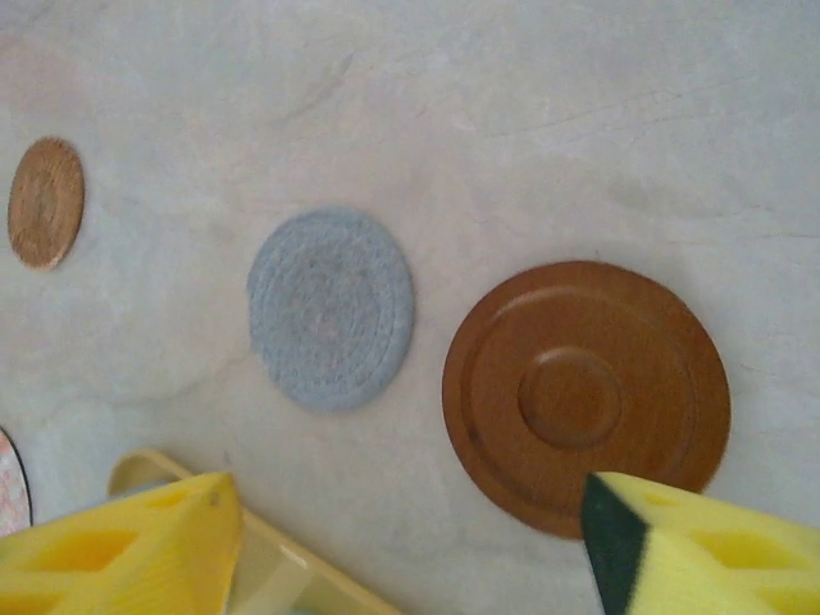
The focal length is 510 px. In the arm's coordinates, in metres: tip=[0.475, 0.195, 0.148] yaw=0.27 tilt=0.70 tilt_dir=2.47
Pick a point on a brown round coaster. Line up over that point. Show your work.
Brown round coaster: pixel (582, 370)
Spot straight below the gripper: (550, 419)
Offset right in the picture ≈ 0.014 m
Offset up in the picture ≈ 0.020 m
Picture right, in the arm's axes = (cos(yaw), sin(yaw)) = (cos(0.27), sin(0.27)) = (0.964, 0.267)
Picture up, in the arm's axes = (-sin(yaw), cos(yaw)) = (-0.267, 0.964)
Move = offset right × picture right + offset up × picture up = 0.014 × (0.964, 0.267) + 0.020 × (-0.267, 0.964) = (0.008, 0.023) m
Target = tip + move = (0.475, 0.195) + (0.008, 0.023) = (0.483, 0.218) m
Distance to move = √(0.008² + 0.023²) = 0.024 m
Lined up to begin with (within 0.02 m)? 0.024 ≥ 0.02, so no
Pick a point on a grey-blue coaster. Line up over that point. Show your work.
Grey-blue coaster: pixel (328, 278)
Spot straight below the gripper: (550, 419)
Offset right in the picture ≈ -0.110 m
Offset up in the picture ≈ 0.067 m
Picture right, in the arm's axes = (cos(yaw), sin(yaw)) = (cos(0.27), sin(0.27)) = (0.964, 0.267)
Picture up, in the arm's axes = (-sin(yaw), cos(yaw)) = (-0.267, 0.964)
Move = offset right × picture right + offset up × picture up = -0.110 × (0.964, 0.267) + 0.067 × (-0.267, 0.964) = (-0.124, 0.035) m
Target = tip + move = (0.475, 0.195) + (-0.124, 0.035) = (0.351, 0.230) m
Distance to move = √((-0.124)² + 0.035²) = 0.129 m
Lined up to begin with (within 0.02 m)? 0.129 ≥ 0.02, so no
